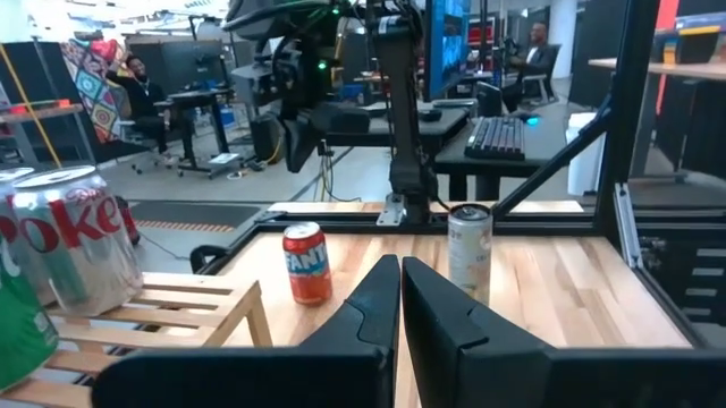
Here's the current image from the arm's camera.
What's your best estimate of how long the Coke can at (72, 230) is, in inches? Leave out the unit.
4.9
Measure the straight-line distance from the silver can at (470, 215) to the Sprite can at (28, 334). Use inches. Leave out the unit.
17.2
